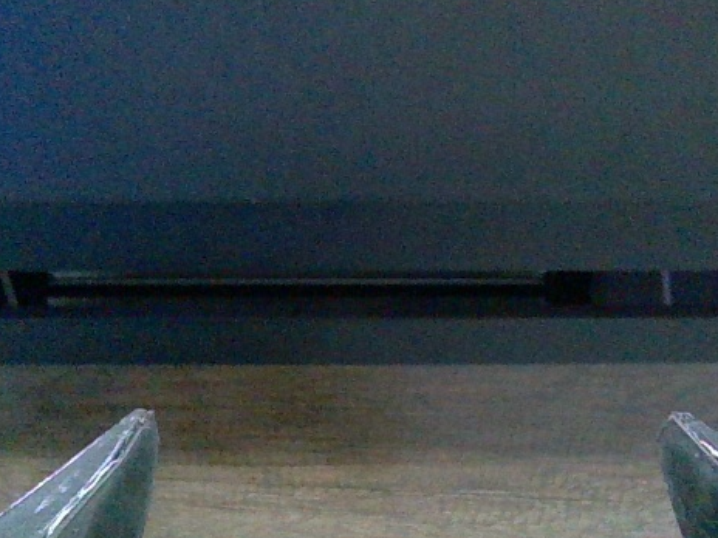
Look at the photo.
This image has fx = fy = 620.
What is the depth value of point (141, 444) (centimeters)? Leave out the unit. 9.4
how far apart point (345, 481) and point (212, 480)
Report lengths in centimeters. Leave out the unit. 7.1
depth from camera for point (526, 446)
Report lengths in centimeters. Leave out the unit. 31.5
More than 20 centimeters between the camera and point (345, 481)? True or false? True.
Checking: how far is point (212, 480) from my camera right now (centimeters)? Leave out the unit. 32.4
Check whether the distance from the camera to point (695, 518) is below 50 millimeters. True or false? False.
